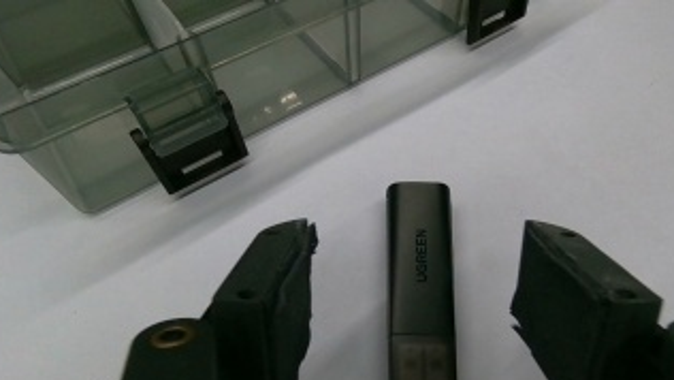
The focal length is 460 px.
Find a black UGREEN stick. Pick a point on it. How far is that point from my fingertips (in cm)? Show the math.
Where the fingertips would meet: pixel (427, 264), depth ≈ 11.2 cm
Black UGREEN stick: pixel (421, 289), depth ≈ 11.9 cm
Forward = object depth - fingertip depth = 11.9 - 11.2 = 0.7 cm
Right of the fingertips ≈ -0.1 cm
Down from the fingertips ≈ 0.6 cm
Straight-line distance = sqrt(forward^2 + right^2 + down^2) = sqrt(0.7^2 + (-0.1)^2 + 0.6^2) = 0.9 cm
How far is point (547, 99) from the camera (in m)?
0.163
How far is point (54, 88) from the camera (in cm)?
16.2
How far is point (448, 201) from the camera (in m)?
0.131
